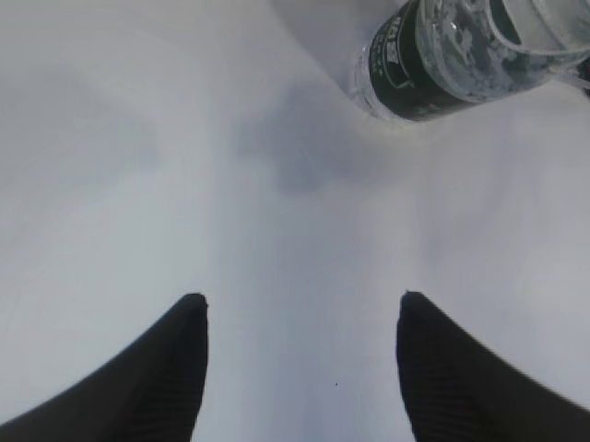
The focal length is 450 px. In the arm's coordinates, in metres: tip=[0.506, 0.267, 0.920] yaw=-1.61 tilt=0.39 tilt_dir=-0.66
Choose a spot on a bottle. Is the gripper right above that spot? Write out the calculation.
Bottle: at (445, 57)
Spot straight below the gripper: (242, 247)
Offset right in the image ~ 0.070 m
Offset up in the image ~ 0.088 m
Image right, in the arm's axes = (cos(yaw), sin(yaw)) = (cos(-1.61), sin(-1.61)) = (-0.039, -0.999)
Image up, in the arm's axes = (-sin(yaw), cos(yaw)) = (0.999, -0.039)
Move = offset right * image right + offset up * image up = 0.070 * (-0.039, -0.999) + 0.088 * (0.999, -0.039) = (0.085, -0.073) m
Goal = tip + move = (0.506, 0.267) + (0.085, -0.073) = (0.591, 0.194) m
Length of the move = sqrt(0.085**2 + (-0.073)**2) = 0.112 m
Lined up (within 0.02 m)? 0.112 >= 0.02, so no
